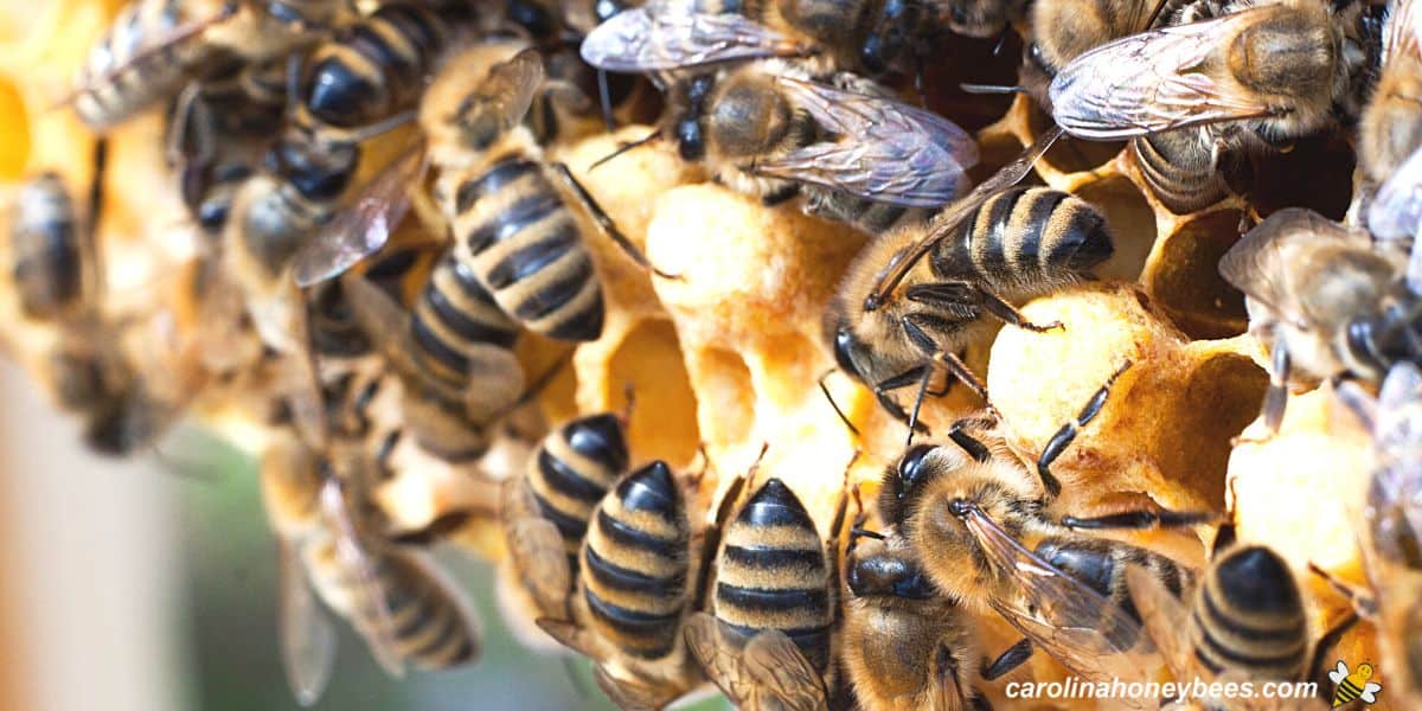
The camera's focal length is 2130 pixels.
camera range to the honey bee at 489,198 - 8.7 cm
